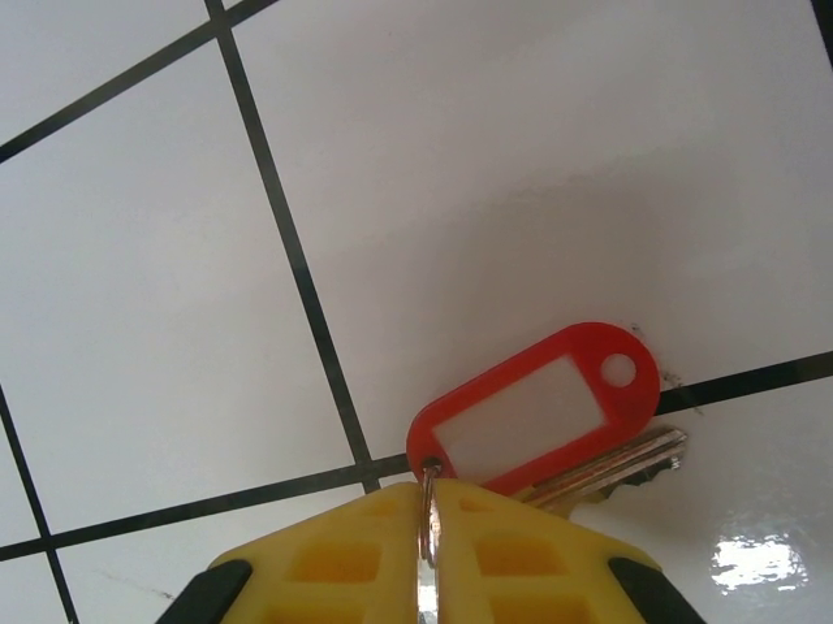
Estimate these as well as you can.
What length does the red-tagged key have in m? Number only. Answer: 0.050
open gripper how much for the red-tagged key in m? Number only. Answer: 0.023
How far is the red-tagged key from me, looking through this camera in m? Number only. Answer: 0.095
